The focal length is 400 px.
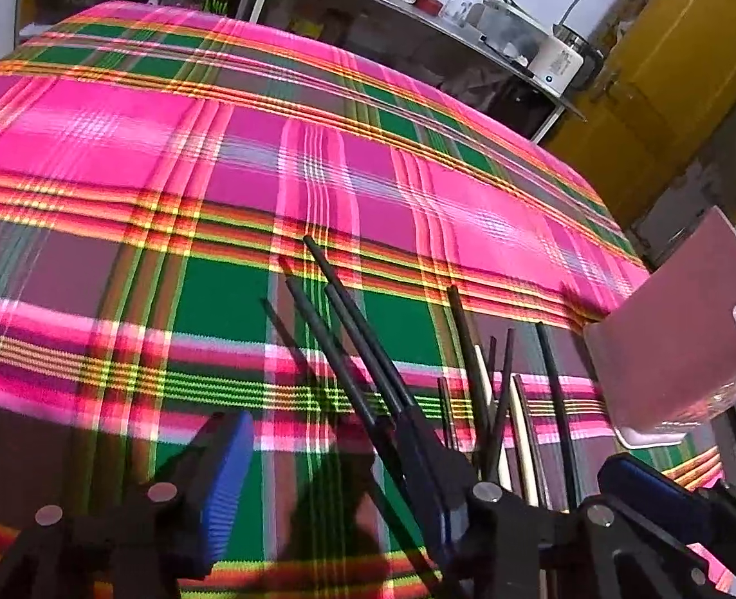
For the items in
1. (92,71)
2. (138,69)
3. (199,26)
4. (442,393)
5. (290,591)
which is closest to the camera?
(290,591)

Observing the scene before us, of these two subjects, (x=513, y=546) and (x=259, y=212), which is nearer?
(x=513, y=546)

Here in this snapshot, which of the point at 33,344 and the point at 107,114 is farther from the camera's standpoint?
the point at 107,114

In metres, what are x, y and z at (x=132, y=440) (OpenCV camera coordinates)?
(-0.071, 0.043, 0.100)

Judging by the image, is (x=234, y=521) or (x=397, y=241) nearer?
(x=234, y=521)

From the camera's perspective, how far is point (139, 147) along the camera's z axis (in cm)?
16.8

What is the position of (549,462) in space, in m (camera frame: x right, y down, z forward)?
(0.094, 0.081, 0.174)

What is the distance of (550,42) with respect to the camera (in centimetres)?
98.7

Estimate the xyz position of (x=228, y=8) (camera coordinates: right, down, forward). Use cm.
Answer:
(-35.0, -79.6, 80.6)

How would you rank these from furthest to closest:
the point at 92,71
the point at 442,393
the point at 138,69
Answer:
the point at 138,69
the point at 92,71
the point at 442,393

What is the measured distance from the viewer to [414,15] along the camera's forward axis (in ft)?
2.860

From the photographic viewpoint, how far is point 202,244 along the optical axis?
0.154 meters

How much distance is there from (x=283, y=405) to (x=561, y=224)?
1.111ft

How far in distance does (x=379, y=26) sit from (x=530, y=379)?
139.6 cm

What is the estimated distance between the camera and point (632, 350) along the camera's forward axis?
22.4 centimetres

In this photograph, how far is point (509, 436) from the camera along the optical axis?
0.171 metres

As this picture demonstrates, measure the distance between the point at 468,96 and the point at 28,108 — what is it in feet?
5.088

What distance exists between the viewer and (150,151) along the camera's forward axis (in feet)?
0.557

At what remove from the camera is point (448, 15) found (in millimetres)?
1179

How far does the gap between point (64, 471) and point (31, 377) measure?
3.3 cm

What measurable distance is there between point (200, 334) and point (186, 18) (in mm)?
383

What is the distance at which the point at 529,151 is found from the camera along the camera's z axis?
0.495 m
